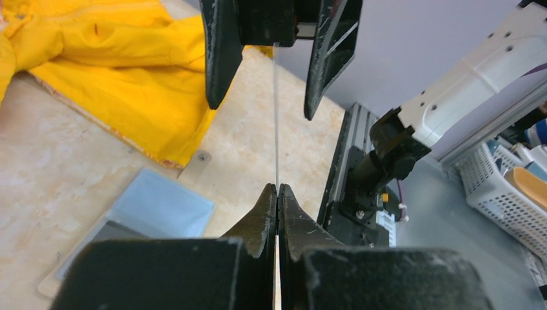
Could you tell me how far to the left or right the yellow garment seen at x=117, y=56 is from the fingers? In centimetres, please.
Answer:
Left: 23.0cm
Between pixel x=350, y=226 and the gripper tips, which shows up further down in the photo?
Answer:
Pixel x=350, y=226
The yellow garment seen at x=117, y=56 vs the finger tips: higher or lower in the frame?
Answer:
Higher
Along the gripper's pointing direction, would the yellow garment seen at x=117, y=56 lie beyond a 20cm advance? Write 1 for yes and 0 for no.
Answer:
1
